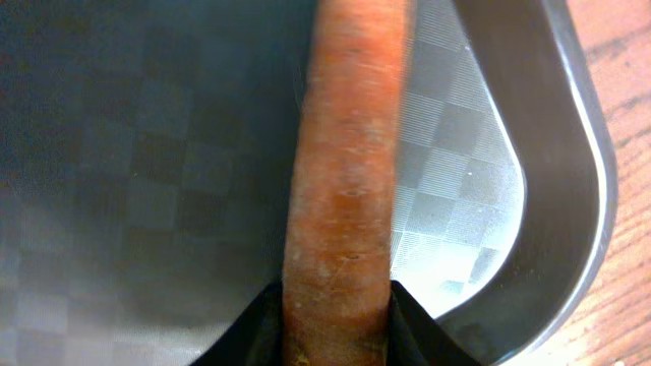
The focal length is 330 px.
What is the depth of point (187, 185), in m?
0.085
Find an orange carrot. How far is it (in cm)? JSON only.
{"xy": [336, 267], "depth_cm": 7.4}
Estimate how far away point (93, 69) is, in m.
0.076
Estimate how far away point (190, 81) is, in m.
0.078
